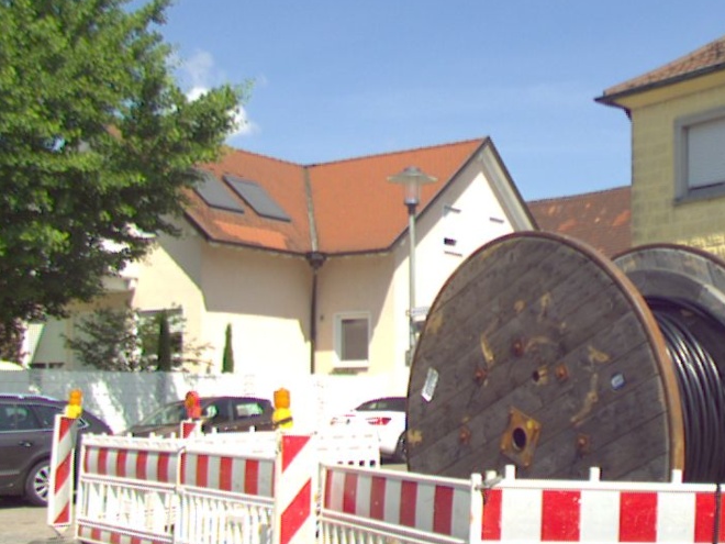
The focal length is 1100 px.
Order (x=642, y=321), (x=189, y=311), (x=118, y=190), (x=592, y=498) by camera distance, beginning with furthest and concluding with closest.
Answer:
(x=189, y=311) → (x=118, y=190) → (x=642, y=321) → (x=592, y=498)

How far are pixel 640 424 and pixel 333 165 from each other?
97.2ft

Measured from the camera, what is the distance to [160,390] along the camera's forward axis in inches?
885

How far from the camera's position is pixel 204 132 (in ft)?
68.9

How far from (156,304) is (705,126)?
14888 millimetres

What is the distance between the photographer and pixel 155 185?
66.9 feet

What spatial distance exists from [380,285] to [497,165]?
228 inches

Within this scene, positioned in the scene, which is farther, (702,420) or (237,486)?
(237,486)

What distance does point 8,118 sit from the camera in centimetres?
1686

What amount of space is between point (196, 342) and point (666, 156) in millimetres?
12758

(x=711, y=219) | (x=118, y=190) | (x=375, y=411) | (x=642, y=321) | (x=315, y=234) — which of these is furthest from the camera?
(x=315, y=234)

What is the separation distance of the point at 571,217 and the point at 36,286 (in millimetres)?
34544

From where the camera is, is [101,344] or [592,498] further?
[101,344]

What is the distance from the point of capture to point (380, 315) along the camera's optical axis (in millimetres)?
28468

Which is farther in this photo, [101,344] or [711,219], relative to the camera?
[101,344]

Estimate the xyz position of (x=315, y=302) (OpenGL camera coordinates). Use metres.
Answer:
(-1.20, -0.83, -29.92)

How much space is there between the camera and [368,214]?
30.3 meters

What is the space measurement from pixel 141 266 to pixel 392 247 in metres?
6.36

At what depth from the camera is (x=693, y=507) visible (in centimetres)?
538

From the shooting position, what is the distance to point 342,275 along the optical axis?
96.5 feet

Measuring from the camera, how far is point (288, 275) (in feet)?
96.4

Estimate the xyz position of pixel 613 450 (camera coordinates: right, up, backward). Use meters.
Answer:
(1.34, -0.92, -5.69)

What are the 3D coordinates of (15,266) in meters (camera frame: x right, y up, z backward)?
(-5.57, 0.06, -18.51)
